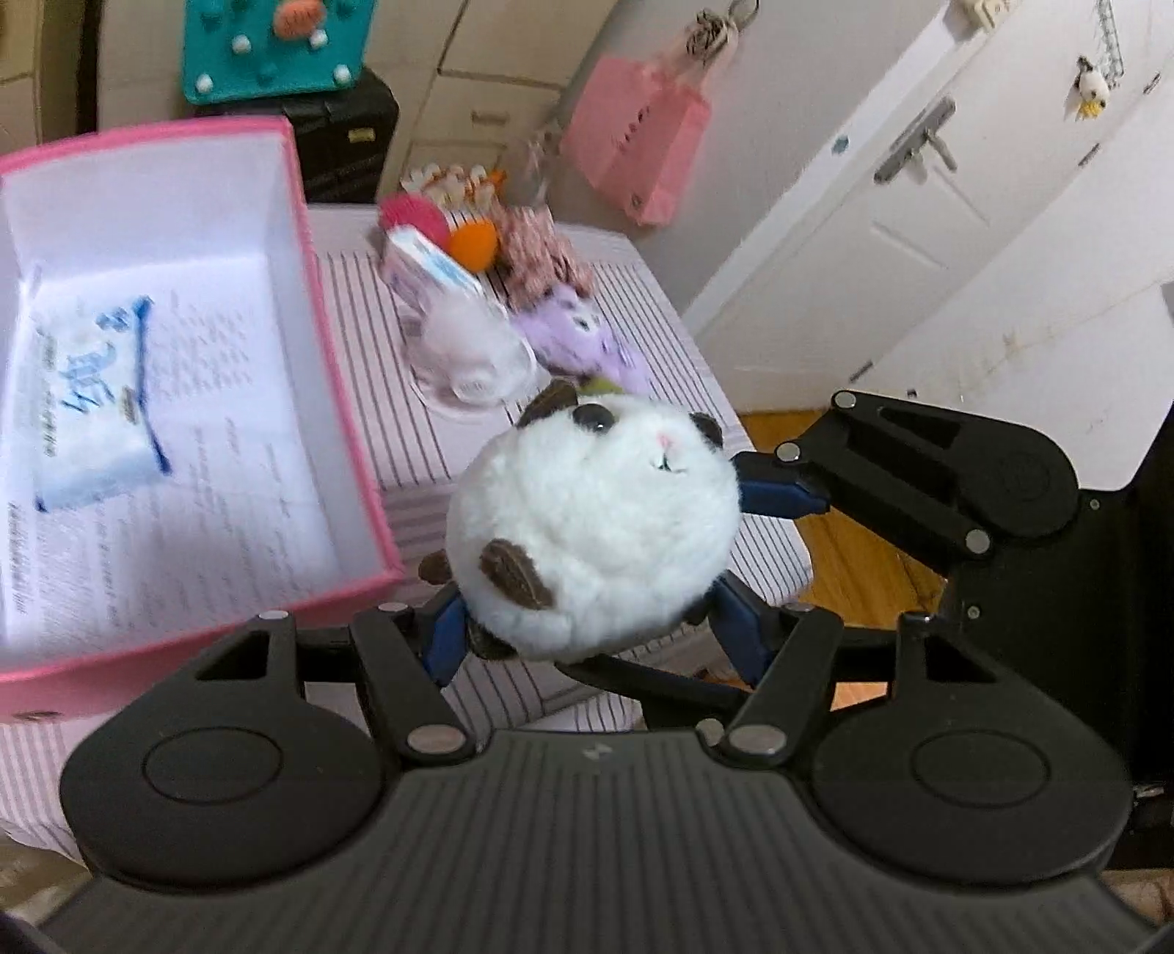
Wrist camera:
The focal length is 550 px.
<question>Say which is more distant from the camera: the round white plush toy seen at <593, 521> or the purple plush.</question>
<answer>the purple plush</answer>
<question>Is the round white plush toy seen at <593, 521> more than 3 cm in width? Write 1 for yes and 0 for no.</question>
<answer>1</answer>
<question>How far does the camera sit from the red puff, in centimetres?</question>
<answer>about 33.6 cm</answer>
